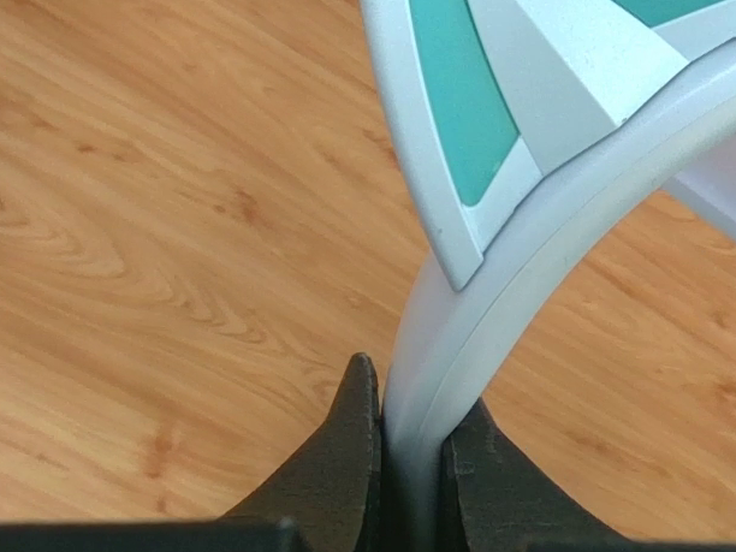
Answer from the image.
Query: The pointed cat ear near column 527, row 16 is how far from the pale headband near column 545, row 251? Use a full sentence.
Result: The Euclidean distance from the pale headband near column 545, row 251 to the pointed cat ear near column 527, row 16 measures 2.6 centimeters.
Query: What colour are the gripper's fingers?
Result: The gripper's fingers are dark grey or black.
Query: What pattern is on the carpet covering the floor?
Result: There is no carpet in view; the floor has a wood-grain surface.
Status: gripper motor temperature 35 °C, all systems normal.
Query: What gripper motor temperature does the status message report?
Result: The reported gripper motor temperature is 35 °C.
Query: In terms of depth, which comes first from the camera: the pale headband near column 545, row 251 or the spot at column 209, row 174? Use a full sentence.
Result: Out of the pale headband near column 545, row 251 and the spot at column 209, row 174, closest to the camera is the pale headband near column 545, row 251.
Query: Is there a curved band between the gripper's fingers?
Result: Yes, there is.
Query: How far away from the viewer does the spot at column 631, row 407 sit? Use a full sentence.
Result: The distance from the camera to the spot at column 631, row 407 is 64.0 centimeters.
